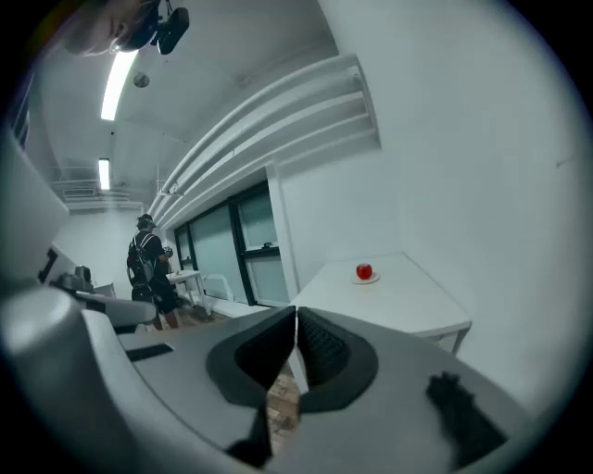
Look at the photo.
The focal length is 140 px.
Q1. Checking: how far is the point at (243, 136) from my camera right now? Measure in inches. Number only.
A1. 42.9

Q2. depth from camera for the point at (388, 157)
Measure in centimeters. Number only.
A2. 81.7

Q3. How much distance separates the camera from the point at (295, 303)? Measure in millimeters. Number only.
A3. 582

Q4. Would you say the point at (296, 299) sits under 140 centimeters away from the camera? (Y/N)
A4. Y

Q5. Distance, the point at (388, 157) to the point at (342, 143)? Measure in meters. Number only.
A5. 0.425

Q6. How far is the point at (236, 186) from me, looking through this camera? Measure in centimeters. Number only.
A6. 164.8

